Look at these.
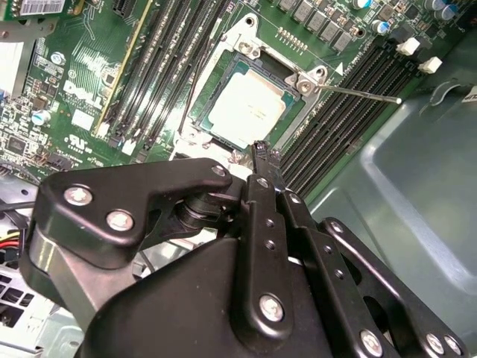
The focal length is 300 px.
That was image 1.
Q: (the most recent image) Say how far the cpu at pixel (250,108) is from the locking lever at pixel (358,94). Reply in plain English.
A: Estimated: 7.0cm.
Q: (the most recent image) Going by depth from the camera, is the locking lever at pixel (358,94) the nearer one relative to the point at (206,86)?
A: Yes.
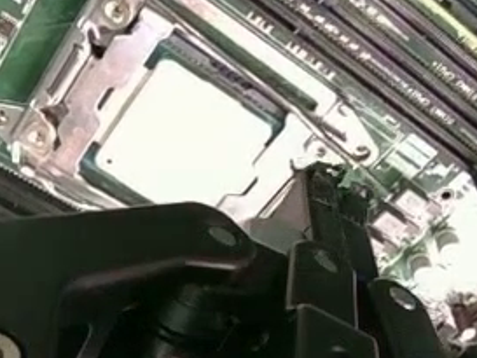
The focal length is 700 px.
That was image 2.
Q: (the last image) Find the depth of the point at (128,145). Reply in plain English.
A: Close to 20.6cm.
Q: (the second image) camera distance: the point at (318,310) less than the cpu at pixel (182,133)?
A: Yes.
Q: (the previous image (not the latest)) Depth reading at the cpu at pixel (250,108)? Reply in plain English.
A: I'd say 19.8cm.
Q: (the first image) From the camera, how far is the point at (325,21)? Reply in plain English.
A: The depth is 17.8cm.
